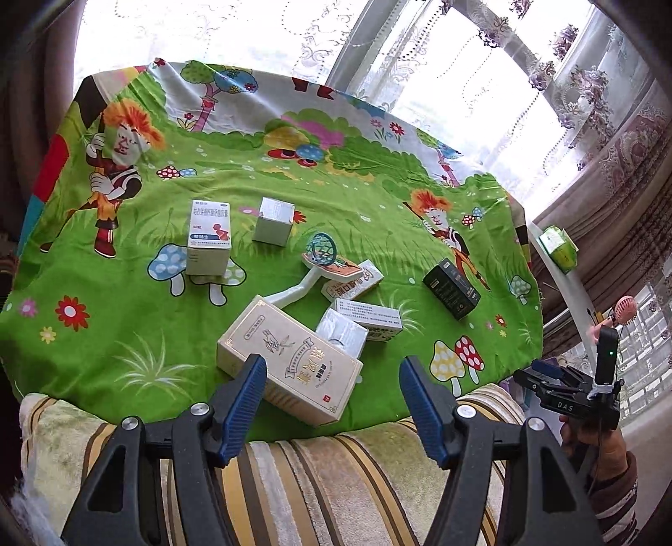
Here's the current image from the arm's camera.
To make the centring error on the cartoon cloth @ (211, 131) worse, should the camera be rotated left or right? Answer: right
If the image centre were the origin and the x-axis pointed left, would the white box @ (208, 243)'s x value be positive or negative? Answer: positive
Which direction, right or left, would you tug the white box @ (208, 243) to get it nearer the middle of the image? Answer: right
